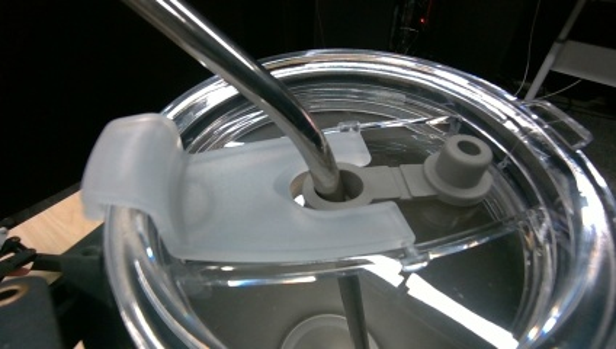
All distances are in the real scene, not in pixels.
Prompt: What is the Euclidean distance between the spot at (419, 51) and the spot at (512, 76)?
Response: ~53.5 centimetres

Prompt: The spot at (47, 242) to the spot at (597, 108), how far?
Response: ~229.0 centimetres

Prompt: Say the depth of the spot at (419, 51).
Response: ~173.6 centimetres

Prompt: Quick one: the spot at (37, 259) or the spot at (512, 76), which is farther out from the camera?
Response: The spot at (512, 76)

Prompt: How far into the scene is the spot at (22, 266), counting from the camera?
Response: ~36.8 centimetres

